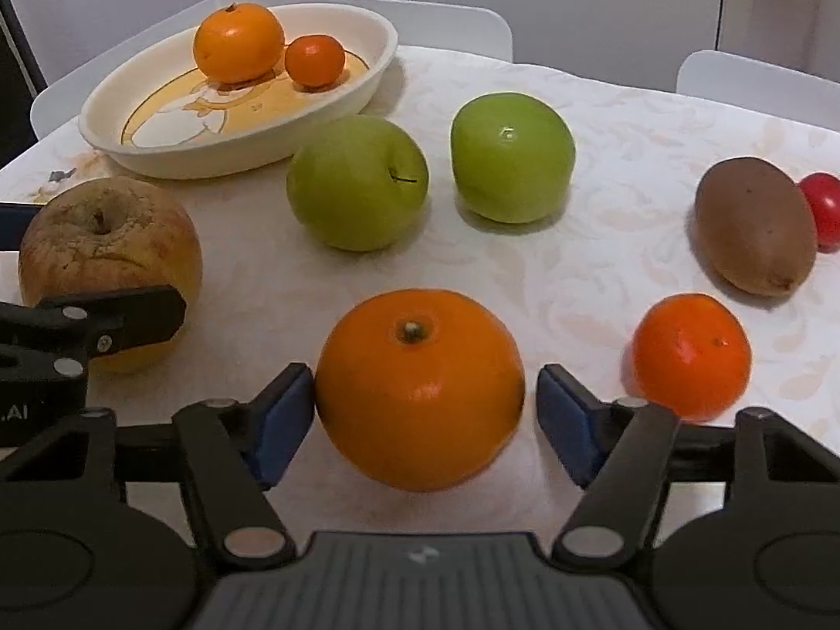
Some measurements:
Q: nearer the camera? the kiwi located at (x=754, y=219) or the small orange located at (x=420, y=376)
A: small orange
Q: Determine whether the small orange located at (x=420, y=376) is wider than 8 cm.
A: no
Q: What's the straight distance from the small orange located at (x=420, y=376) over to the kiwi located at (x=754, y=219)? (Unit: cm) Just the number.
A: 14
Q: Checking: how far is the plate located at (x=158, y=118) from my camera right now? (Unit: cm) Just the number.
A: 34
